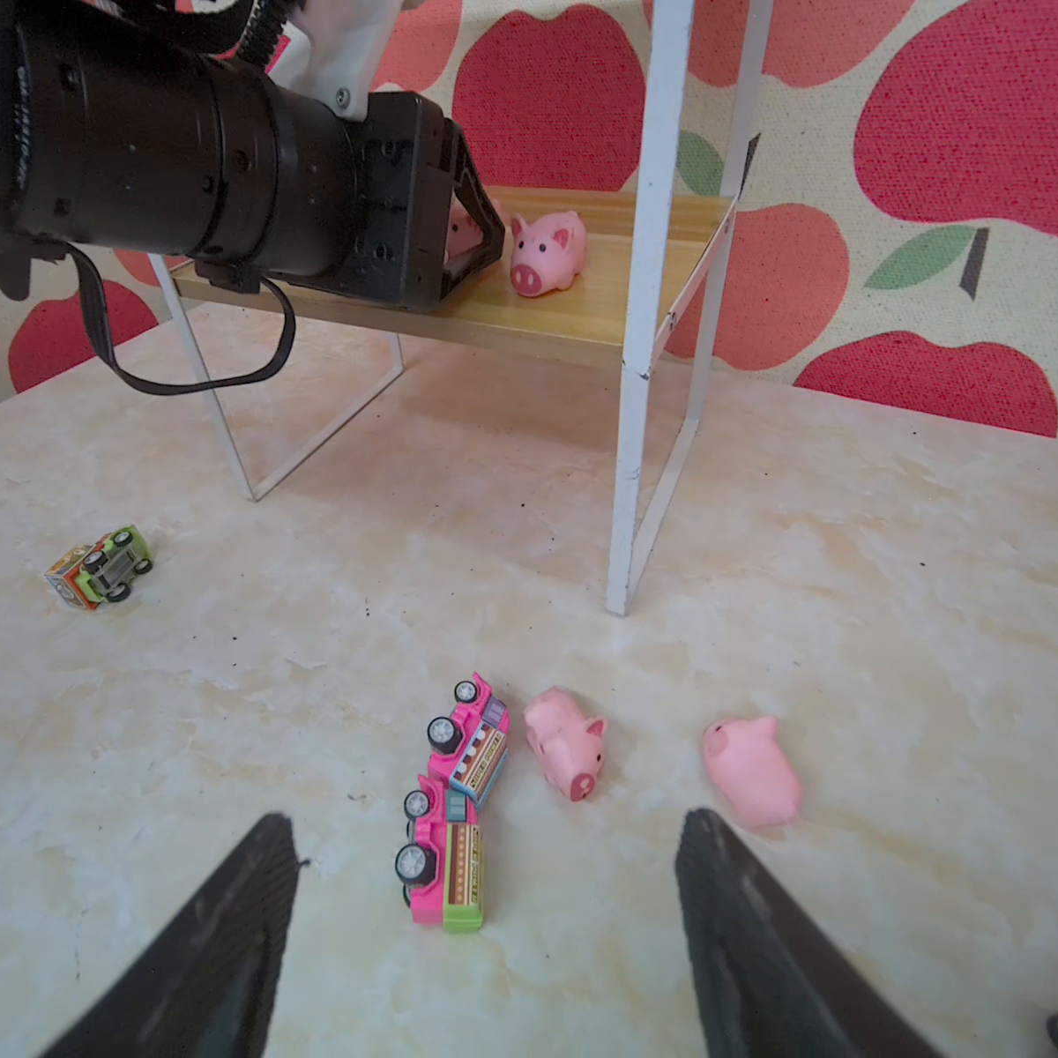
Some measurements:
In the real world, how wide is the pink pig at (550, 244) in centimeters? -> Roughly 3.5 cm
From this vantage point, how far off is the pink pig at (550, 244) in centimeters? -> Roughly 27.2 cm
